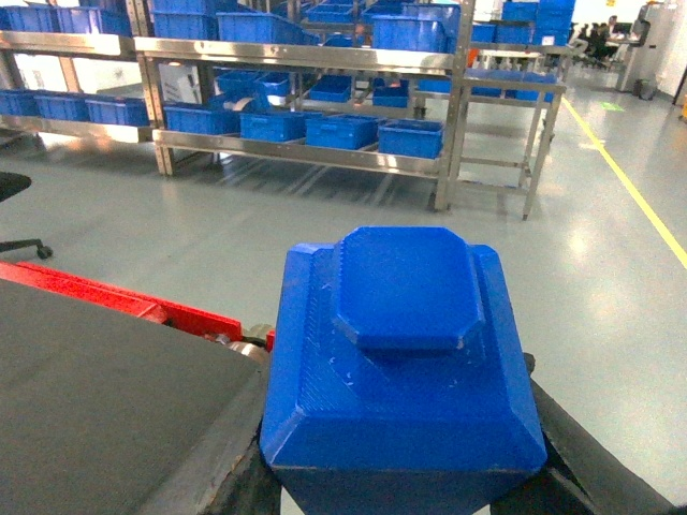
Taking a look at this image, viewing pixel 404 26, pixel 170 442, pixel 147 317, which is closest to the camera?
pixel 170 442

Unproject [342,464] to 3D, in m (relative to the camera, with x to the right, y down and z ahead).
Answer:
(-0.002, 0.030, 0.066)

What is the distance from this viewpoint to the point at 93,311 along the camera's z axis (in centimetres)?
46.6

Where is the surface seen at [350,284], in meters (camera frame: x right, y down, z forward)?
(0.000, 0.002, 0.066)

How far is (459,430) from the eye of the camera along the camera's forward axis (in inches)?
2.44

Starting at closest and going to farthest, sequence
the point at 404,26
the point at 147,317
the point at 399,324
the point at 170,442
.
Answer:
1. the point at 399,324
2. the point at 170,442
3. the point at 147,317
4. the point at 404,26

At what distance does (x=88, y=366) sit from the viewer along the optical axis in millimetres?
400

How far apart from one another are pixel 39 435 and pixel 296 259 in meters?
0.366

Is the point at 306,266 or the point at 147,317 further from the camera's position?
the point at 147,317

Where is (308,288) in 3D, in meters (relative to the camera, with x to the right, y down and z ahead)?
(-0.008, 0.003, 0.077)

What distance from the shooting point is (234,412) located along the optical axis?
72 millimetres

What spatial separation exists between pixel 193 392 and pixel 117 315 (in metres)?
0.145

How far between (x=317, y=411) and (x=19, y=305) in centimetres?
54.3

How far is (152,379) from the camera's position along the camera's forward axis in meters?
0.395

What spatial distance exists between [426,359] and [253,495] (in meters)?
0.032

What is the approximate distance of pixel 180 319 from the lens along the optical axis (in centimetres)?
47.7

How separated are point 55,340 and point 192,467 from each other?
453 mm

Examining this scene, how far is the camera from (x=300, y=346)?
69 millimetres

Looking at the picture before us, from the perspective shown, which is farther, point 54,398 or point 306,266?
point 54,398

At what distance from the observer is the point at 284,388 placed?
6.6cm

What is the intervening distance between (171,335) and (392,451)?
0.431 m

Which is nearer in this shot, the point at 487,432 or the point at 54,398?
the point at 487,432

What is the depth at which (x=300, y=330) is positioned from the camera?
7.1 cm
